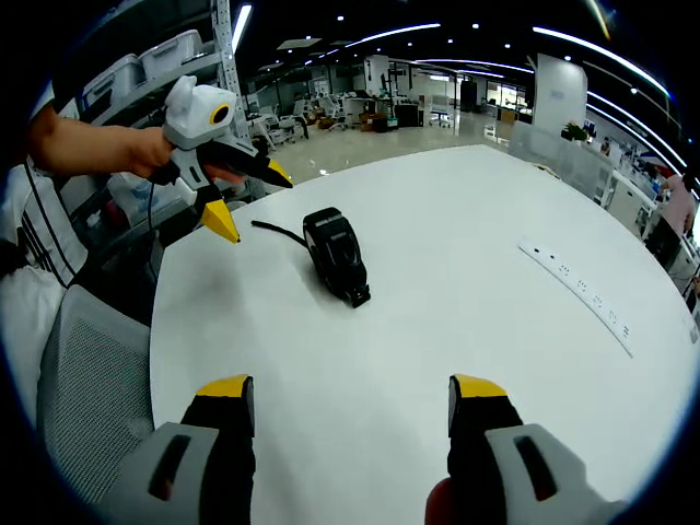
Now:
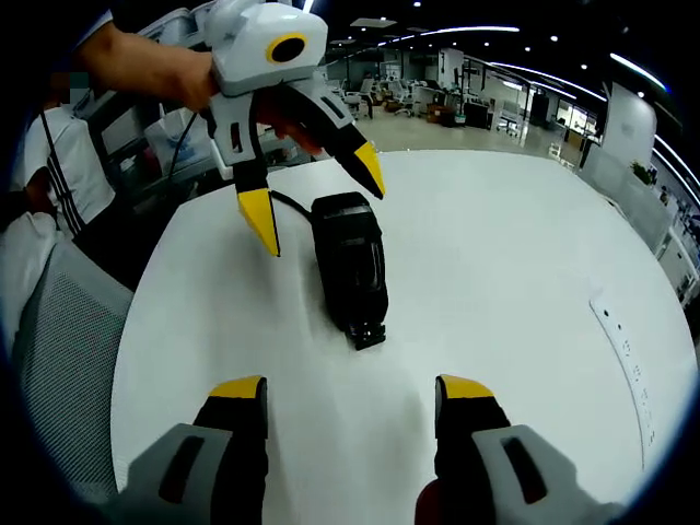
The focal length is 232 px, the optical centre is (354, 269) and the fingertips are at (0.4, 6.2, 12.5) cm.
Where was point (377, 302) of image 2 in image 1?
[360, 272]
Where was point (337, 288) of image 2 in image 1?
[332, 267]
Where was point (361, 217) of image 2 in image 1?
[340, 220]
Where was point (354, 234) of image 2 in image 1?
[337, 231]
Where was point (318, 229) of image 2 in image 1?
[313, 233]
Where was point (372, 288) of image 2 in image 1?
[354, 263]
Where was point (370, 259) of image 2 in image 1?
[350, 244]
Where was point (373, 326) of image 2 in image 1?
[360, 289]
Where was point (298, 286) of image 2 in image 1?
[298, 280]
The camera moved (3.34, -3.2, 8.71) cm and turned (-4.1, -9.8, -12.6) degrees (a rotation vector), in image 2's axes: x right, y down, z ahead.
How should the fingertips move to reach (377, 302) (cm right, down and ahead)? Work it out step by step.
In image 1: (360, 272)
Lens distortion: small
Corrected for the turn = (360, 272) rotated by (4.1, 9.8, 12.6) degrees = (401, 261)
Shift in y = 261 − 302 = -41 px
Pixels from centre = 261 − 269 = -8 px
Depth = (focal length × move down − pixels from centre × move ahead) / shift = (232 × (-3.2) − (-8) × 8.71) / (-41) = (-742.4 − (-69.68)) / (-41) = -672.72 / (-41) = 16.4 cm
Right of the camera = (x − centre x) × depth / focal length = (377 − 354) × 16.4 / 232 = 1.6 cm
Down from the camera = (y − centre y) × depth / focal length = (302 − 269) × 16.4 / 232 = 2.3 cm
Offset = (right, down, depth) − fingertips = (1.6, 2.3, 16.4) − (0.4, 6.2, 12.5) = (1.2, -3.9, 3.9) cm
If I closed now, would that point be between the fingertips? no
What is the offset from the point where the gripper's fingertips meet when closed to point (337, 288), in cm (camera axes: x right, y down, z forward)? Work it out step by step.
In image 1: (332, 267)
Lens distortion: small
Corrected for the turn = (332, 267) rotated by (4.1, 9.8, 12.6) degrees = (374, 250)
Shift in y = 250 − 288 = -38 px
Pixels from centre = 250 − 269 = -19 px
Depth = (focal length × move down − pixels from centre × move ahead) / shift = (232 × (-3.2) − (-19) × 8.71) / (-38) = (-742.4 − (-165.49)) / (-38) = -576.91 / (-38) = 15.2 cm
Right of the camera = (x − centre x) × depth / focal length = (337 − 354) × 15.2 / 232 = -1.1 cm
Down from the camera = (y − centre y) × depth / focal length = (288 − 269) × 15.2 / 232 = 1.2 cm
Offset = (right, down, depth) − fingertips = (-1.1, 1.2, 15.2) − (0.4, 6.2, 12.5) = (-1.5, -5.0, 2.7) cm
If I closed now, would that point be between the fingertips? no
